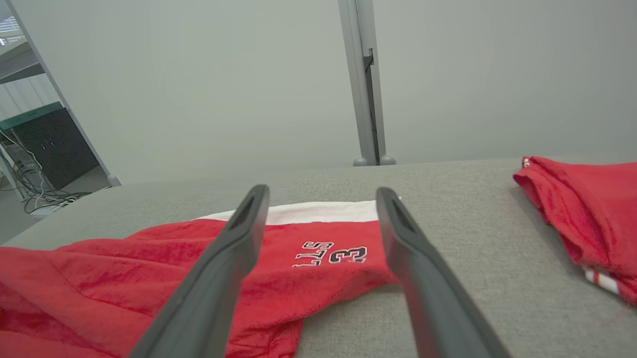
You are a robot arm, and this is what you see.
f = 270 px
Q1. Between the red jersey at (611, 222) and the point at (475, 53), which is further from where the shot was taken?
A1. The point at (475, 53), by depth.

